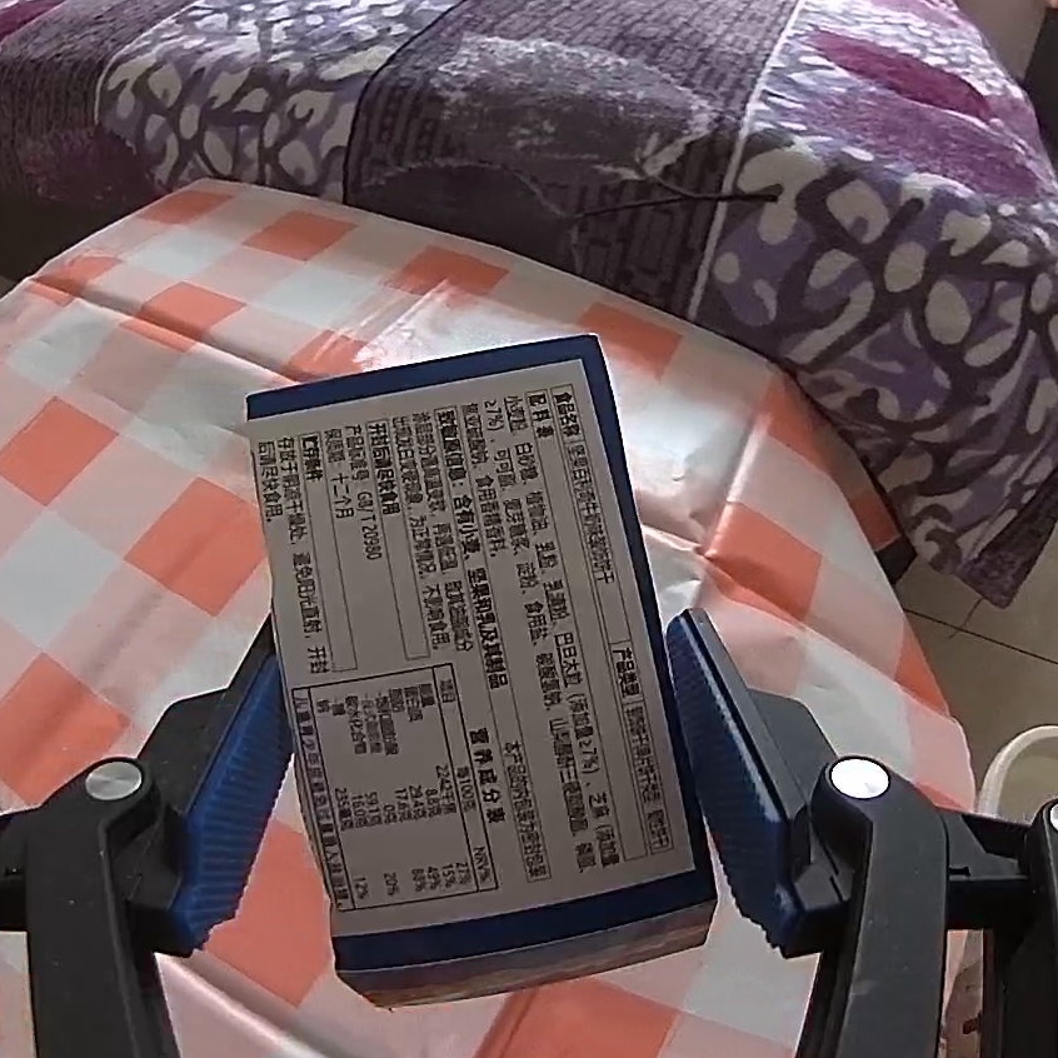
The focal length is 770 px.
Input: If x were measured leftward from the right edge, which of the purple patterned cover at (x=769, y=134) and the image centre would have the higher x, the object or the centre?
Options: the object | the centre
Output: the centre
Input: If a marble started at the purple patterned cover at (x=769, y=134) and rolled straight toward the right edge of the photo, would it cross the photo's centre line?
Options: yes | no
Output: no
